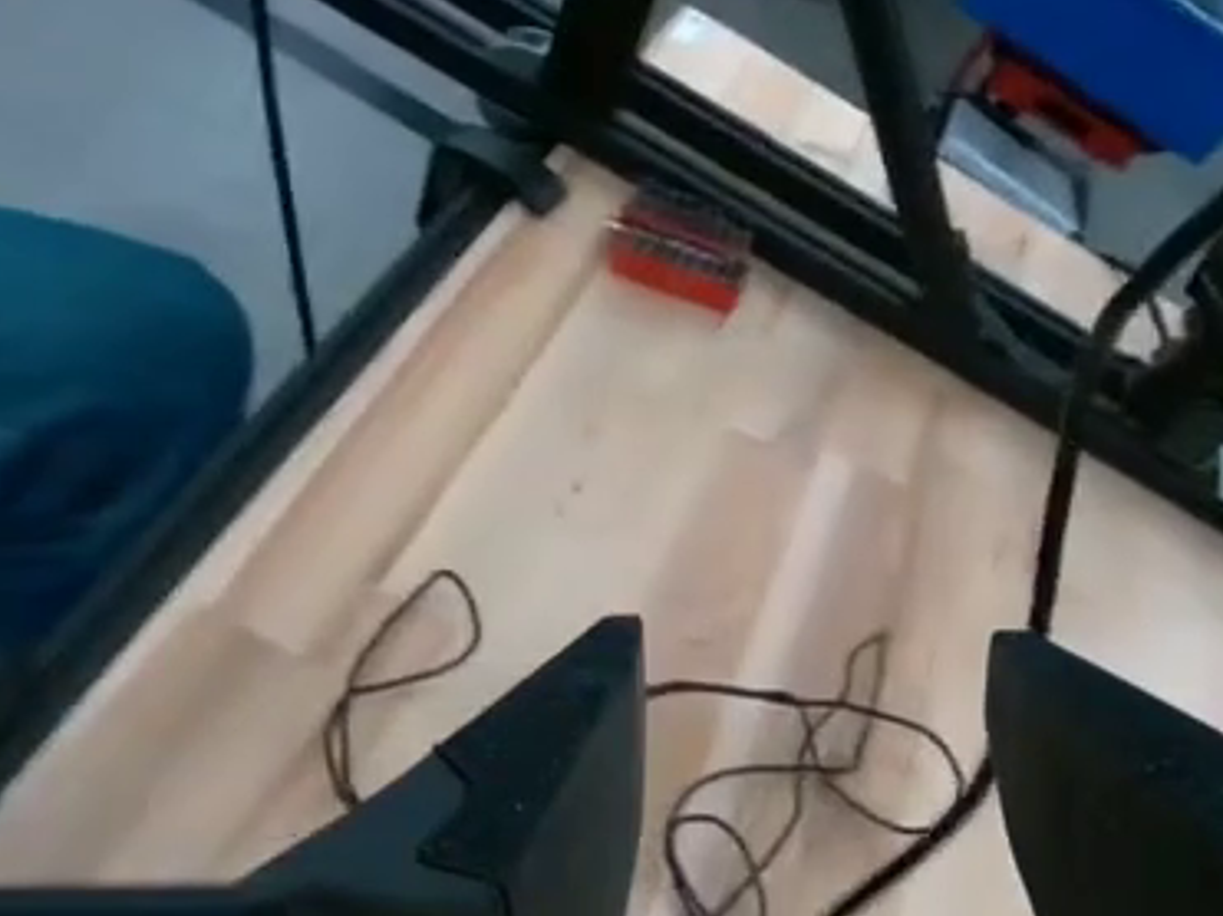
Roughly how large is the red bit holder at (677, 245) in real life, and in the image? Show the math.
True size ≈ 6.9 cm
Edges: (611, 222), (748, 270)
Size in pixels = √((748 − 611)² + (270 − 222)²) = 145 px
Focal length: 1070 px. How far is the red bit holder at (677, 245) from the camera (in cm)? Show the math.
Distance from the camera = focal length × true size ÷ size in pixels = 1070 × 6.9 ÷ 145 = 50.9 cm
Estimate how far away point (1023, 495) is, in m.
0.536
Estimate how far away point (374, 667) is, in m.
0.355
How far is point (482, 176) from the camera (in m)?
0.503
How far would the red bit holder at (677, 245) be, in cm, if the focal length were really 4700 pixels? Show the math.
Distance from the camera = focal length × true size ÷ size in pixels = 4700 × 6.9 ÷ 145 = 223.7 cm
